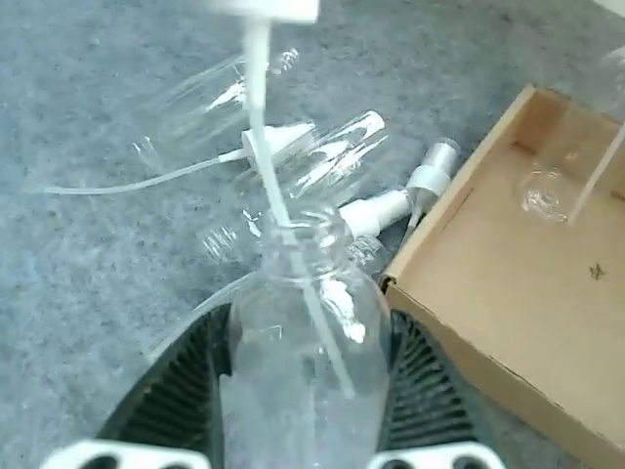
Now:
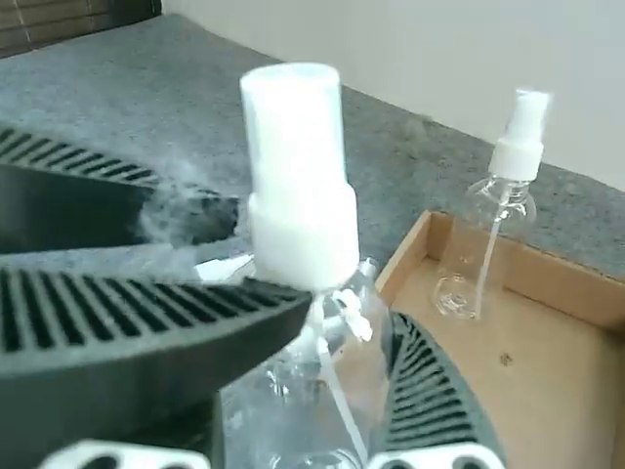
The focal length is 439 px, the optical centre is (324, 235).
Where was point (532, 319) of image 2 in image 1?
out of view
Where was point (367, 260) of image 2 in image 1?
[446, 141]
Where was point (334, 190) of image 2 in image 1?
moved
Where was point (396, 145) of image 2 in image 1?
[489, 0]
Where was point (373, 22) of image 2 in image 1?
out of view
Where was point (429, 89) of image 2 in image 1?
out of view
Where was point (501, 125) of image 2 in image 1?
out of view
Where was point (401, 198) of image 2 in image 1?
[490, 70]
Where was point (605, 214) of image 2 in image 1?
out of view
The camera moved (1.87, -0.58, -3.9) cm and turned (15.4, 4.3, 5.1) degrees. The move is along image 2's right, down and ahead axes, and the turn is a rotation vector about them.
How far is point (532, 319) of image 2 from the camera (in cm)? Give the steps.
In image 1: out of view, so can't triangulate
Depth by eye: about 29.0 cm
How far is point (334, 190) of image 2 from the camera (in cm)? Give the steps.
In image 1: it moved, so can't triangulate
Depth by eye: about 9.1 cm
